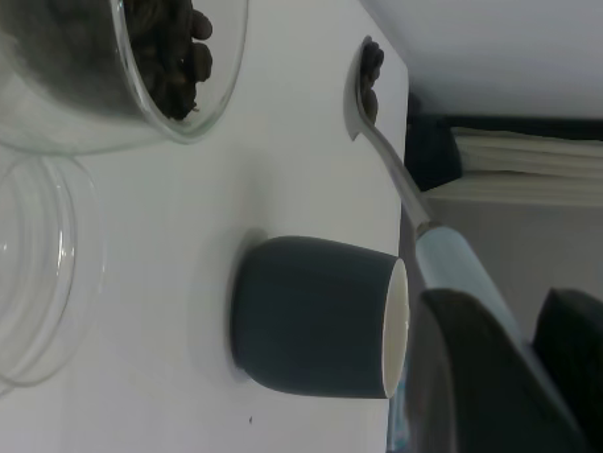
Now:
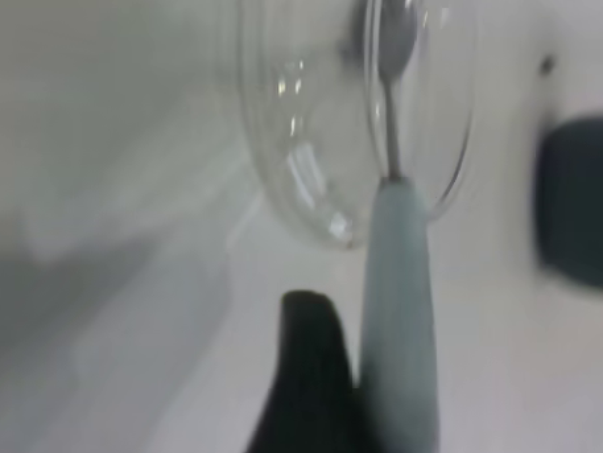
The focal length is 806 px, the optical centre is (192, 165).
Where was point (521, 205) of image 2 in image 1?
[214, 320]
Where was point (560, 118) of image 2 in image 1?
[264, 239]
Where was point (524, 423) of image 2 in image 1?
out of view
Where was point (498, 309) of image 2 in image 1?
[184, 412]
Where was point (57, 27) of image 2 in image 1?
out of view
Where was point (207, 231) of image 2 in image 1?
out of view
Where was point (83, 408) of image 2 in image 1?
out of view
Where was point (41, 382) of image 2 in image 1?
out of view
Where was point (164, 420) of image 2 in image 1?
out of view
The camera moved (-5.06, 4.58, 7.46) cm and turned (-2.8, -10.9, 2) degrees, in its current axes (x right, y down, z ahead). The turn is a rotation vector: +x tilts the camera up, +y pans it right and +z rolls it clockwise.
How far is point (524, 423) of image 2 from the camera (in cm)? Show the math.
Same point in image 1: out of view, so can't triangulate
Estimated depth ~ 39.7 cm
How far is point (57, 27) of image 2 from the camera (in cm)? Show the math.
Same point in image 1: out of view, so can't triangulate
Estimated depth ~ 12.8 cm
